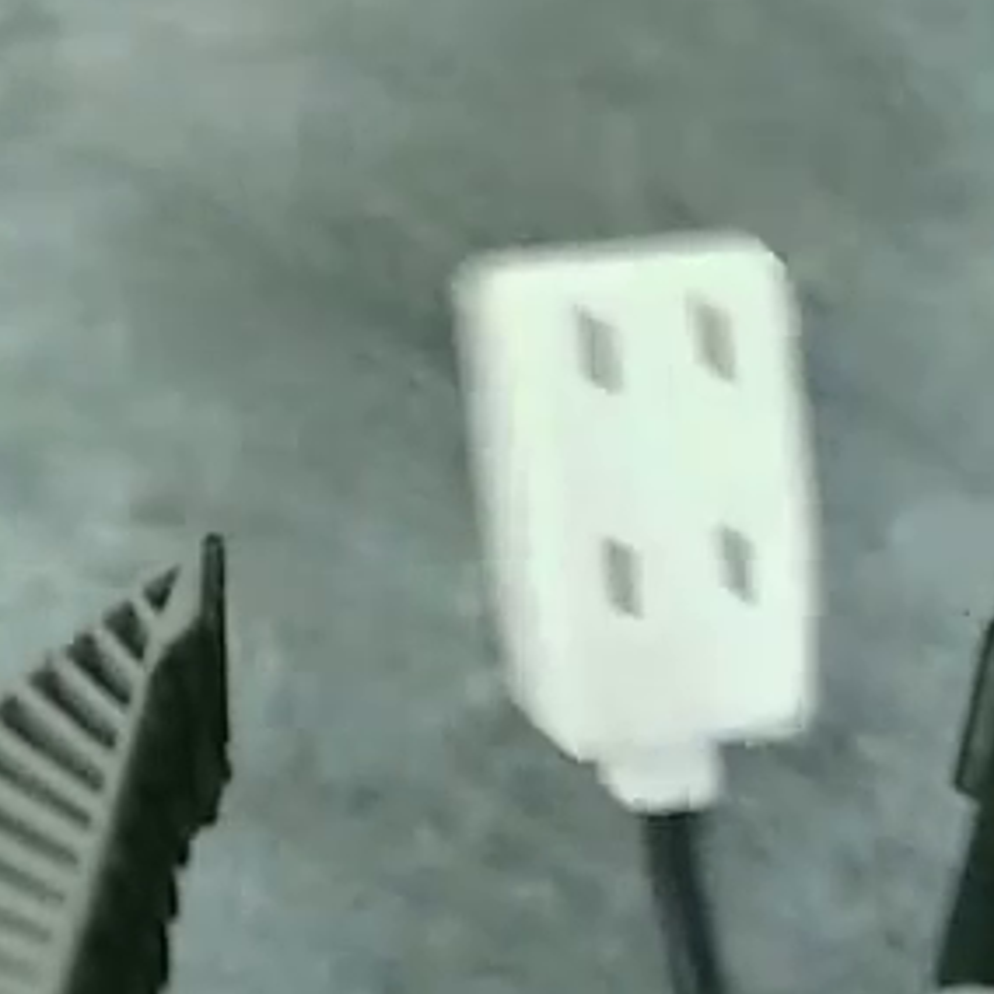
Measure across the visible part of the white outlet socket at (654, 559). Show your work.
True span ≈ 5.8 cm
Opposite edges: (616, 243), (684, 806)
Span in the image = √((684 − 616)² + (806 − 243)²) = 567 px
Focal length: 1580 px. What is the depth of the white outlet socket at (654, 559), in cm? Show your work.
Depth = focal length × true span ÷ span in the image = 1580 × 5.8 ÷ 567 = 16.2 cm
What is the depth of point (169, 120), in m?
0.166
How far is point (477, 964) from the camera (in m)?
0.173
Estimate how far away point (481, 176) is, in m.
0.170
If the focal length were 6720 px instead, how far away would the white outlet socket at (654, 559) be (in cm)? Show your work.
Depth = focal length × true span ÷ span in the image = 6720 × 5.8 ÷ 567 = 68.7 cm
